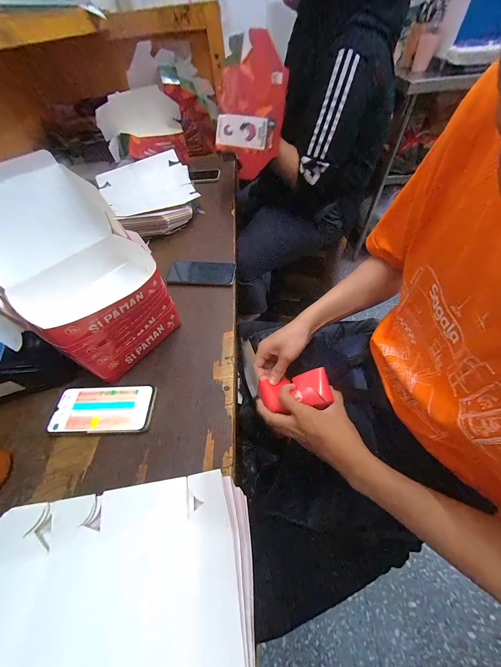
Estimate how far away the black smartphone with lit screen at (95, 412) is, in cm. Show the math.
Endpoints: (53, 412), (153, 410)
True size: about 16.8 cm
Apparent size = sqrt((153 - 53)^2 + (412 - 410)^2) = 100 px
Focal length: about 230 px
Depth = focal length * true size / apparent size = 230 * 16.8 / 100 = 38.6 cm
